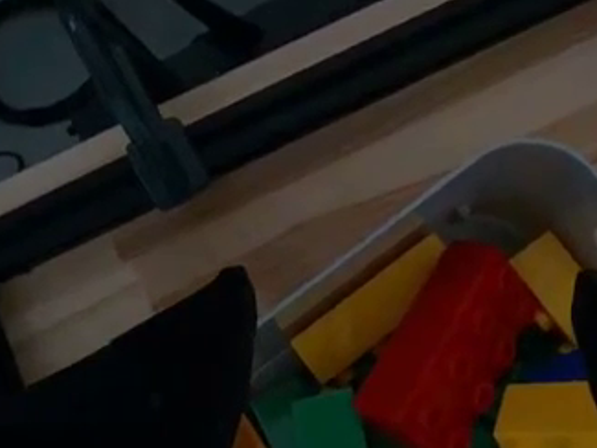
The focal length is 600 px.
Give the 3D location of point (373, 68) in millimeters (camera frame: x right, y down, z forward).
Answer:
(31, -64, 239)

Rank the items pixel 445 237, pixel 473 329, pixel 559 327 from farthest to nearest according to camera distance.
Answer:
pixel 445 237 → pixel 559 327 → pixel 473 329

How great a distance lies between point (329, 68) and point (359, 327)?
0.104 m

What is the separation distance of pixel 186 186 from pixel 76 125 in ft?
3.421

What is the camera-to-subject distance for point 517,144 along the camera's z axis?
6.33 inches

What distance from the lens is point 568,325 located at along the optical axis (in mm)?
195

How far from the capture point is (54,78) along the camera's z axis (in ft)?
3.984

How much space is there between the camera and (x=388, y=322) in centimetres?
20.9

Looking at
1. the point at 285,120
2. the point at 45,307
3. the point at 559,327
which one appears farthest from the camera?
the point at 45,307

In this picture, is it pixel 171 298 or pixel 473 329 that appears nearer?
pixel 473 329

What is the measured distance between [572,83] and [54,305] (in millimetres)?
239

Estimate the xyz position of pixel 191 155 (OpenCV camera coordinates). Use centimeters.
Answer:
(-4.0, -2.7, 23.4)

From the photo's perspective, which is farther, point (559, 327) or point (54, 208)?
point (54, 208)

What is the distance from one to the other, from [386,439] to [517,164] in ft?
0.302

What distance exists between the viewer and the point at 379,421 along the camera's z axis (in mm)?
170

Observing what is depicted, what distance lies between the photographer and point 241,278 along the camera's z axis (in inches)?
4.11

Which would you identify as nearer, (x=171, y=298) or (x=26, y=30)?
(x=171, y=298)

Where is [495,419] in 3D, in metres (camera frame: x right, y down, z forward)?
(0.063, 0.062, 0.185)

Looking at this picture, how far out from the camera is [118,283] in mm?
260

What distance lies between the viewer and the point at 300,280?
24.8 cm

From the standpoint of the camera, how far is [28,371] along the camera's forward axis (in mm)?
261

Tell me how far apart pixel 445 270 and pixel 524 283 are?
2.6 centimetres

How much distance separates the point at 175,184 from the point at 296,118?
0.054 meters
